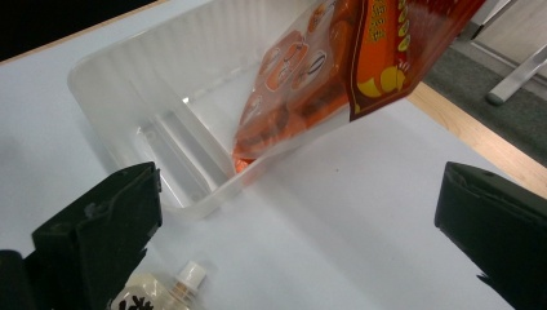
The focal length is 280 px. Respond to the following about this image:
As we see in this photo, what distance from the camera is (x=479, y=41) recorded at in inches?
54.41

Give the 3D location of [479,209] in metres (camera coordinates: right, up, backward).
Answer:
(0.053, -0.014, -0.071)

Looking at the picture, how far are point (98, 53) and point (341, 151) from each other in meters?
0.236

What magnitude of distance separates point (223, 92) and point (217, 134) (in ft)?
0.195

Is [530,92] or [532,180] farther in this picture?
[530,92]

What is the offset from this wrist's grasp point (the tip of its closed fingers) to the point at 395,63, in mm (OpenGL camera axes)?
(53, 52, -27)

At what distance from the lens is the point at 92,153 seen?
0.930 feet

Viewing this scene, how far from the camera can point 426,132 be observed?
305mm

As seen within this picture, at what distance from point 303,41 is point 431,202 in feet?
0.627

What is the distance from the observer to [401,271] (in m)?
0.234

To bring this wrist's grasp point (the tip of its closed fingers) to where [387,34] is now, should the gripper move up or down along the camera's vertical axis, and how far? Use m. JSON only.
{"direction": "up", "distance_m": 0.075}

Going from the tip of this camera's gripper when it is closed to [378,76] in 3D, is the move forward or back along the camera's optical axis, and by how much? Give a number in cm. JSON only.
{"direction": "forward", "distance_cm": 2.9}

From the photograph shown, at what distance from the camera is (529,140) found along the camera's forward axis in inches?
43.25

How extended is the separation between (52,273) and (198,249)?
0.196 meters

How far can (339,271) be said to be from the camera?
0.764 ft

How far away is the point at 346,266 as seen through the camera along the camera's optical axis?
0.771ft

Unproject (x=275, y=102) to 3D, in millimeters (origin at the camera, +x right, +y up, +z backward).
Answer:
(2, 43, -231)

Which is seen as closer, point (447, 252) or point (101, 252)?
point (101, 252)

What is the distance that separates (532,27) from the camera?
4.733 ft

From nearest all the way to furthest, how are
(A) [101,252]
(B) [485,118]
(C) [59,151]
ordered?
(A) [101,252] → (C) [59,151] → (B) [485,118]

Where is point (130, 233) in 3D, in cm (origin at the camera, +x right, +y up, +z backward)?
(-3.6, -2.0, -7.0)

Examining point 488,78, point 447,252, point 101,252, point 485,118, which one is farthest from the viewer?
point 488,78

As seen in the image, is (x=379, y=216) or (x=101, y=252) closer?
(x=101, y=252)

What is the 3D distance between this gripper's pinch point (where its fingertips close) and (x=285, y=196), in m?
0.156

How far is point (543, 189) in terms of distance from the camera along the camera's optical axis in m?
0.296

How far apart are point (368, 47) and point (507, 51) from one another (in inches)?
65.74

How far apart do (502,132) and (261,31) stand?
48.00 inches
